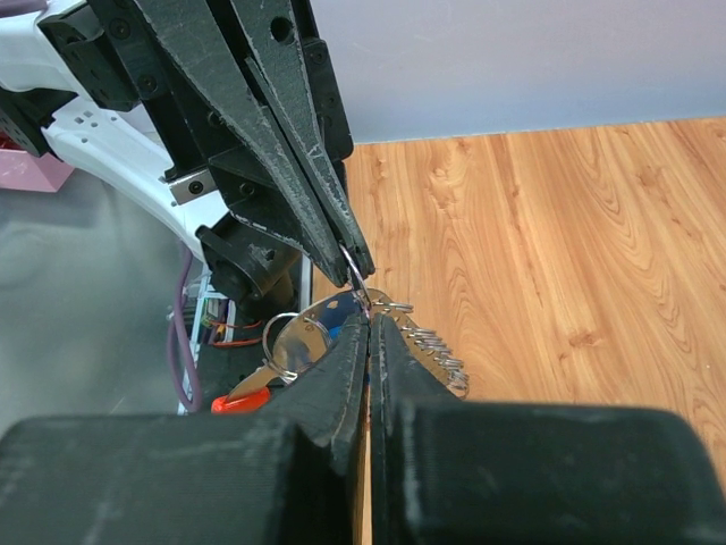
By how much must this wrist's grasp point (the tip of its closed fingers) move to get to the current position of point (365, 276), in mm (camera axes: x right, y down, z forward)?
(5, -16, -2)

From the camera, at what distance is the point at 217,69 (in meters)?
0.15

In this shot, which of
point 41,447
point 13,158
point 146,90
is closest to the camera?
point 41,447

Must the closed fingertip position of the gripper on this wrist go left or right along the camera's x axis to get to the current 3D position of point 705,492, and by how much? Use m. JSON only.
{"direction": "right", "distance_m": 0.026}

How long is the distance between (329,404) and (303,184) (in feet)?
0.27

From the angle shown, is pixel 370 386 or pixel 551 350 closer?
pixel 370 386

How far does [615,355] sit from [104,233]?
2.020 feet

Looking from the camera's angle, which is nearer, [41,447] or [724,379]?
[41,447]

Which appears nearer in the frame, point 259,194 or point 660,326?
point 259,194

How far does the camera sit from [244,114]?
0.15 metres

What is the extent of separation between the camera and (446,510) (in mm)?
30

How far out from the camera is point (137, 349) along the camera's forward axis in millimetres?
527

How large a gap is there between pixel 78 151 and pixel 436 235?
1.251 feet

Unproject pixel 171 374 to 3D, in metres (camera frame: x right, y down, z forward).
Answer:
(-0.197, 0.105, 0.506)

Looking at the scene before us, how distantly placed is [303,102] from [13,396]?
0.53 metres

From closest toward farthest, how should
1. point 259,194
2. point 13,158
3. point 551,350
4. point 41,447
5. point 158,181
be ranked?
point 41,447 < point 259,194 < point 158,181 < point 551,350 < point 13,158

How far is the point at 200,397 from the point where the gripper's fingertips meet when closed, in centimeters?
38.9

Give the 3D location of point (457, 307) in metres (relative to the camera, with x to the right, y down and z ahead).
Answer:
(0.104, 0.038, 0.530)

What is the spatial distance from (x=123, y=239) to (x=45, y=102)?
0.21 meters

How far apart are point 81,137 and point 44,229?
0.852 ft

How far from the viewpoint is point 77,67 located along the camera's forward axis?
274 millimetres

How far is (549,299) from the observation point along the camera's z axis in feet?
1.73

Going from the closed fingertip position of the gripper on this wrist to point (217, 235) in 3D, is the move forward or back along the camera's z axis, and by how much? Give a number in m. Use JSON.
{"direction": "forward", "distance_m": 0.268}

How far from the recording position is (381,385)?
0.301 ft

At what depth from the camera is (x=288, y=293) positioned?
511 millimetres

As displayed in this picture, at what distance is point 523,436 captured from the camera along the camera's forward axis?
0.03m

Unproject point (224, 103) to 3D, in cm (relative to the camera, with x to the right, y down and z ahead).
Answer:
(-4.2, -5.1, 14.8)
